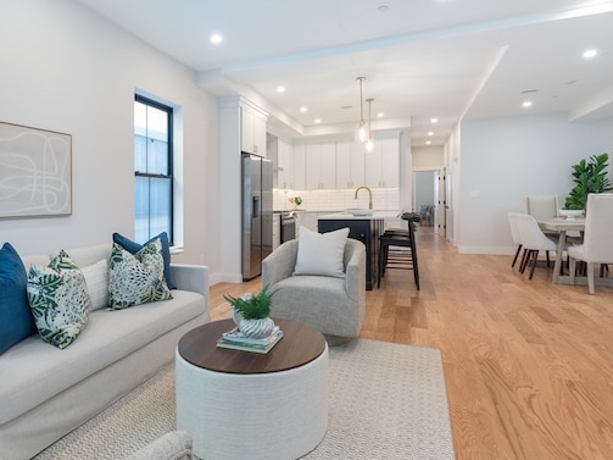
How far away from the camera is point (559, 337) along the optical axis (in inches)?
129

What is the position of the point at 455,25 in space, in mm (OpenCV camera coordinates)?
(1400, -1949, 3801)

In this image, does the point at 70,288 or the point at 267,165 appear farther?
the point at 267,165

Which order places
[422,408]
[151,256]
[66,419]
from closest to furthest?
[66,419] < [422,408] < [151,256]

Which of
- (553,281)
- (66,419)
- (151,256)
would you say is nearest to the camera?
(66,419)

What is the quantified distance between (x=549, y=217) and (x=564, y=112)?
2055mm

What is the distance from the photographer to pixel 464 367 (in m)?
2.63

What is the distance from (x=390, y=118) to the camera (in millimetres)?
7756

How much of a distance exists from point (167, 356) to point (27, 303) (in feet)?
3.01

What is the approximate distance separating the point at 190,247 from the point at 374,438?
11.4 ft

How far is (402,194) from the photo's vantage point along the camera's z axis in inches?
324

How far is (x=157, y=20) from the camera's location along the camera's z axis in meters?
3.43

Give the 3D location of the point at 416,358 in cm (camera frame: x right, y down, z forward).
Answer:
(75, 89, 276)

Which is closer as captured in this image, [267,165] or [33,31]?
[33,31]

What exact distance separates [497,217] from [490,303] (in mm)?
4043

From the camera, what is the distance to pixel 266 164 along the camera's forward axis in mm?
5967

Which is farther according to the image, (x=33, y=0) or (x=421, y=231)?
(x=421, y=231)

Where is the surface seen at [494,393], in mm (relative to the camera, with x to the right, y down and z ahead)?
(1058, 929, 2291)

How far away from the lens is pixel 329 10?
3424 mm

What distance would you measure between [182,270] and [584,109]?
277 inches

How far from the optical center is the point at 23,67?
8.49ft

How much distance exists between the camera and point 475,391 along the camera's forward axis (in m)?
2.32

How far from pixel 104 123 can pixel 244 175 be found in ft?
7.41
